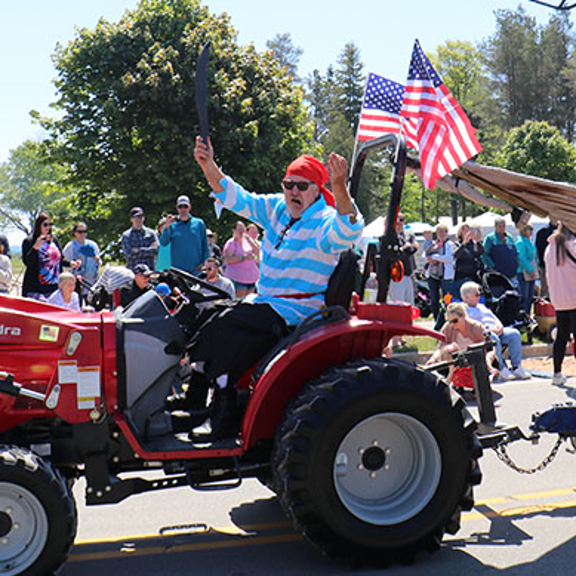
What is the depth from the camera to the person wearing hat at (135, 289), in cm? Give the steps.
Edge pixels: (148, 267), (121, 308)
Real size across the view ≈ 38.4 cm
Size in the image = √((148 - 121)² + (308 - 267)²) = 49 px
Focal length ≈ 930 px
Depth = focal length · real size / size in the image = 930 · 38.4 / 49 = 728.8 cm
